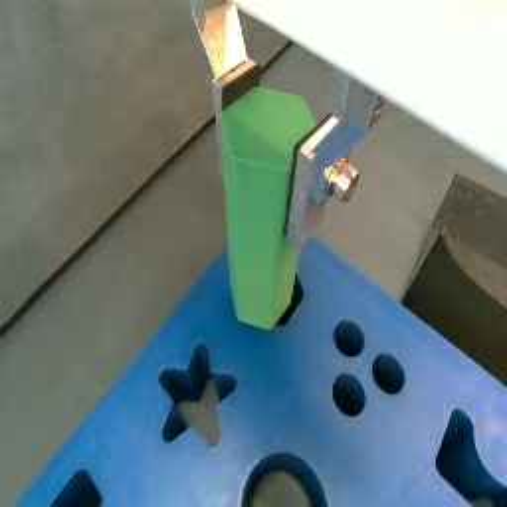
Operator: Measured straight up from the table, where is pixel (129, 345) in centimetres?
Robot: Relative to the table, the height of pixel (129, 345) is 0.0 centimeters.
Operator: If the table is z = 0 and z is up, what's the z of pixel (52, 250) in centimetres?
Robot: Pixel (52, 250) is 1.6 centimeters above the table.
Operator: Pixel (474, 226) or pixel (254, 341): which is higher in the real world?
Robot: Of pixel (474, 226) and pixel (254, 341), pixel (254, 341) is higher.
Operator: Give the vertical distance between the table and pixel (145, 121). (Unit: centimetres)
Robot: Relative to the table, the height of pixel (145, 121) is 3.3 centimeters.
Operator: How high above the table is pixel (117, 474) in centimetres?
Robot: Pixel (117, 474) is 4.8 centimeters above the table.
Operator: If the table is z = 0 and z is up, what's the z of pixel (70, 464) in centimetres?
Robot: Pixel (70, 464) is 4.8 centimeters above the table.
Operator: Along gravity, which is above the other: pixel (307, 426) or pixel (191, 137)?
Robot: The one that's higher is pixel (307, 426).
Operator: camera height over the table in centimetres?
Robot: The lens's height over the table is 22.3 centimeters.
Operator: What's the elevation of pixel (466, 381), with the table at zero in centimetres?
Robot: Relative to the table, the height of pixel (466, 381) is 4.8 centimeters.
